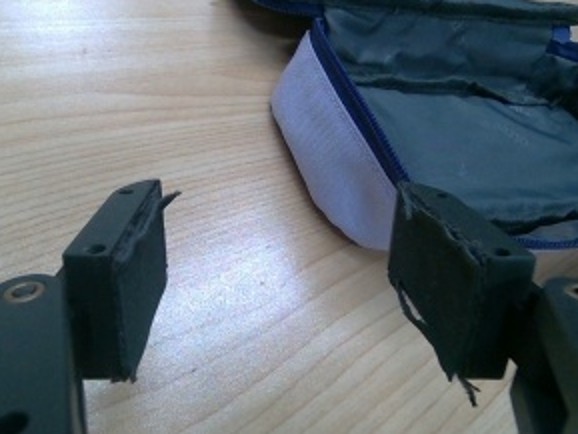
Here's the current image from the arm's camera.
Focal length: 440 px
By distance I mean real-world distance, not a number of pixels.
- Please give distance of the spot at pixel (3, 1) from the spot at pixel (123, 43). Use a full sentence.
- A straight line from the spot at pixel (3, 1) to the spot at pixel (123, 43) would be 56 mm long.
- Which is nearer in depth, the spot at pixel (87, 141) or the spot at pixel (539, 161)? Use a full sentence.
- Between the spot at pixel (87, 141) and the spot at pixel (539, 161), the lens is nearest to the spot at pixel (87, 141).
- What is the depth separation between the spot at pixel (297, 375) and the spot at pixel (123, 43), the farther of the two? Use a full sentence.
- The spot at pixel (123, 43) sits deeper in the scene than the spot at pixel (297, 375), by 57 mm.
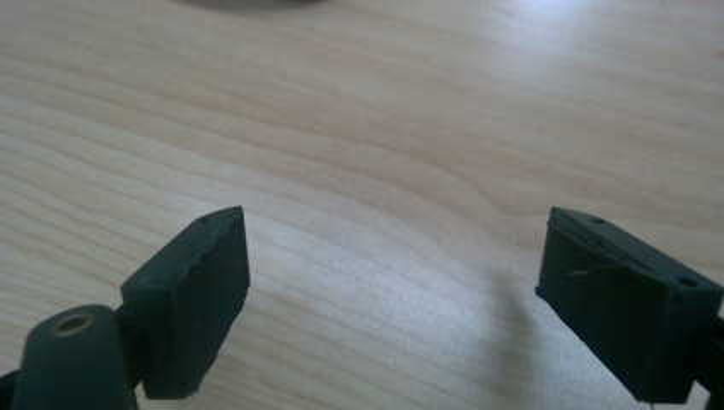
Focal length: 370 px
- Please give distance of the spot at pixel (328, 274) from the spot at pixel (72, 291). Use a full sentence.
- A straight line from the spot at pixel (328, 274) to the spot at pixel (72, 291) would be 82 mm long.
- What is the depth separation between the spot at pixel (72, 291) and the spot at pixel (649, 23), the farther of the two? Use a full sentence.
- The spot at pixel (649, 23) sits deeper in the scene than the spot at pixel (72, 291), by 54 mm.
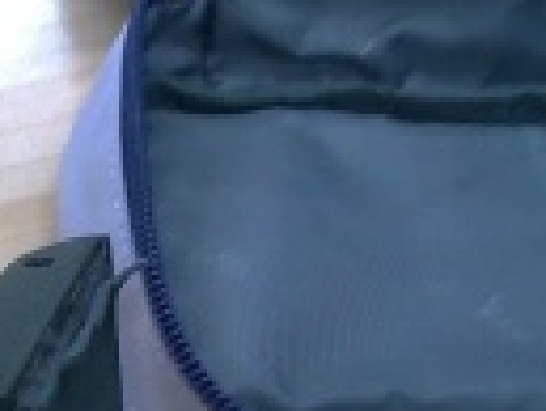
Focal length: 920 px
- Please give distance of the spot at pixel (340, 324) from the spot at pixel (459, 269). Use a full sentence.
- A straight line from the spot at pixel (340, 324) to the spot at pixel (459, 269) would be 35 mm long.
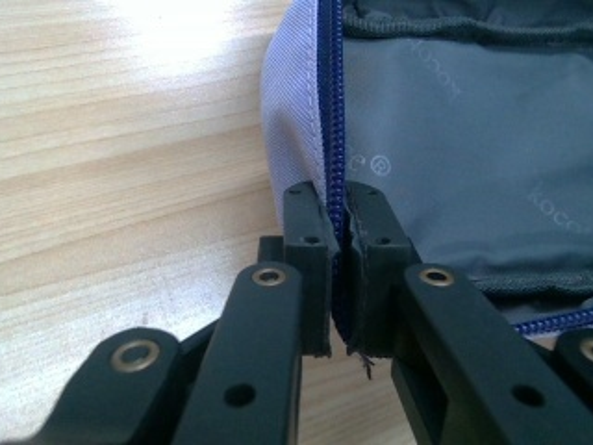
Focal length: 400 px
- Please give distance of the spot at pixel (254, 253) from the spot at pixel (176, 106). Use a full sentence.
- A straight line from the spot at pixel (254, 253) to the spot at pixel (176, 106) would be 85 mm long.
